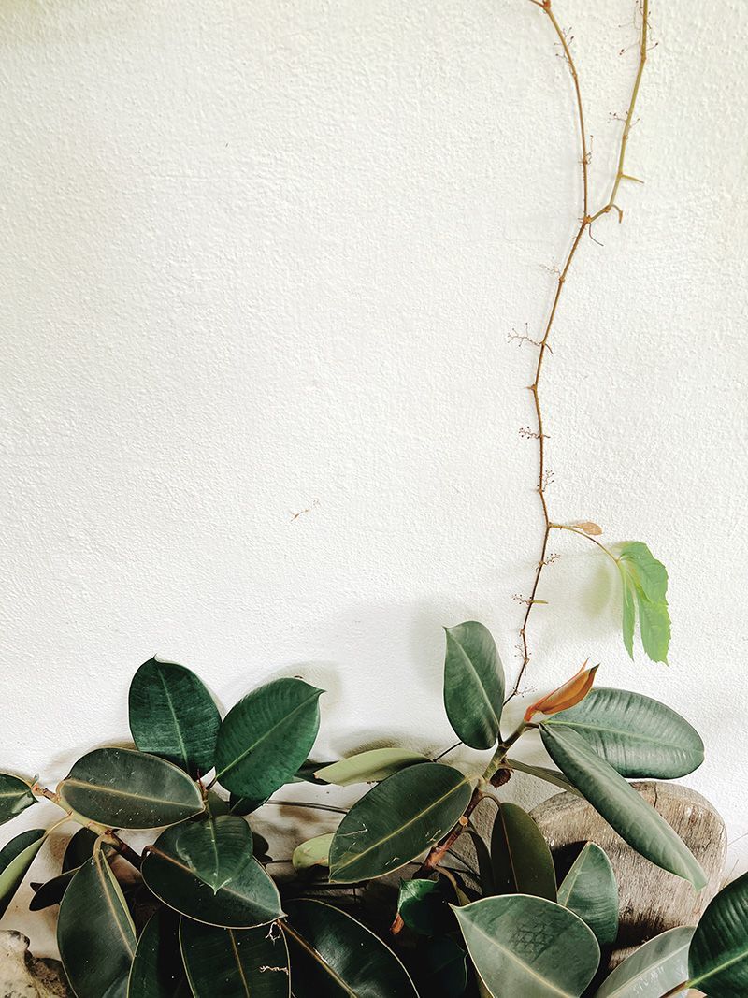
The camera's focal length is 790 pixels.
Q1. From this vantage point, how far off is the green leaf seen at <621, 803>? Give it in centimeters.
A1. The green leaf seen at <621, 803> sits about 69.4 centimeters away.

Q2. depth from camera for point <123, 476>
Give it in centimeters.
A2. The depth is 76.0 centimeters.

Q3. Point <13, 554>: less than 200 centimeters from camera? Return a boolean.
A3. True

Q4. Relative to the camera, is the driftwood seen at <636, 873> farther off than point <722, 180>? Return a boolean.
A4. True

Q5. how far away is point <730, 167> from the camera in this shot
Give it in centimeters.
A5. That's 66.6 centimeters.

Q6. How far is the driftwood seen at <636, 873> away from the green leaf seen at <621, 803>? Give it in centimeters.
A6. It comes to 29.8 centimeters.

